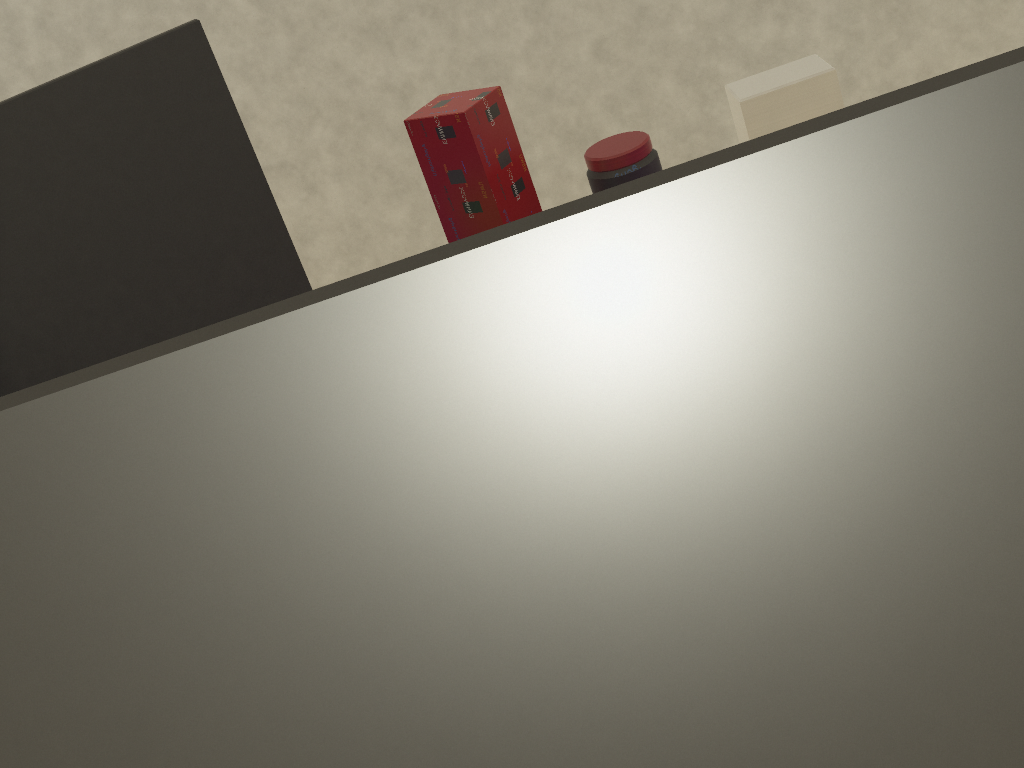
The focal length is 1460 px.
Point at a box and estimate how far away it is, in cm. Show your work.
Pixel: (472, 161)
Edges: (424, 175), (519, 143)
Apparent size = √((519 − 424)² + (175 − 143)²) = 100 px
Physical size ≈ 9.8 cm
Distance = focal length × physical size ÷ apparent size = 1460 × 9.8 ÷ 100 = 143.1 cm
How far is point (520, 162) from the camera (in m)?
1.424
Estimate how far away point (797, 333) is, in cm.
72.8
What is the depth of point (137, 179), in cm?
99.6
